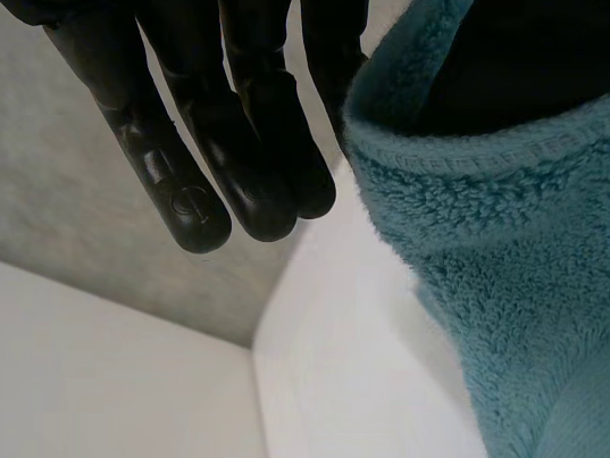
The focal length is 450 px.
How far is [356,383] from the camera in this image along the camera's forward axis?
30.4cm

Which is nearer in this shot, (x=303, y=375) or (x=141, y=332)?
(x=303, y=375)

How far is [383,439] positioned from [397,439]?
0.014m

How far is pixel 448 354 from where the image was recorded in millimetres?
231

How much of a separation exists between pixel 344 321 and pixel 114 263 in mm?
331

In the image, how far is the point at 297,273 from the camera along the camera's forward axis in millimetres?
537

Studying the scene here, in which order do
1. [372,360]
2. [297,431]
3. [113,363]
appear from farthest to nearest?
1. [113,363]
2. [297,431]
3. [372,360]

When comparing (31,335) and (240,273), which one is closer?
(31,335)

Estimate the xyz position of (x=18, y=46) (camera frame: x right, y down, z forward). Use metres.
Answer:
(-0.298, -0.191, 0.478)

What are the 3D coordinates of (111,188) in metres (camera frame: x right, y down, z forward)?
(-0.226, -0.048, 0.530)

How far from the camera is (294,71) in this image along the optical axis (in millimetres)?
534

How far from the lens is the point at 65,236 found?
0.535 m

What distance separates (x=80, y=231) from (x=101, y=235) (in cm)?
2.4

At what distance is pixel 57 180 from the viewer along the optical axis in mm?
517

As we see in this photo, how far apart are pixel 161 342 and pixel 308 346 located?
19.8 cm

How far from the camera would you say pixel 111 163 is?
0.523m

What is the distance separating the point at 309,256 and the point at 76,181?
11.11 inches

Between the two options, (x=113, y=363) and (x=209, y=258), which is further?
(x=209, y=258)

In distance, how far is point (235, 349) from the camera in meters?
0.577

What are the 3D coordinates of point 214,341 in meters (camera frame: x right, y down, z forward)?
(-0.117, 0.146, 0.575)

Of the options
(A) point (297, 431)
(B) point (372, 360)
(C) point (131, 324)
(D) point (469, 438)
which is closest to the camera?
(D) point (469, 438)

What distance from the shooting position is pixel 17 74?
19.04 inches

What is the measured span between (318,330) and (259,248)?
0.203 m
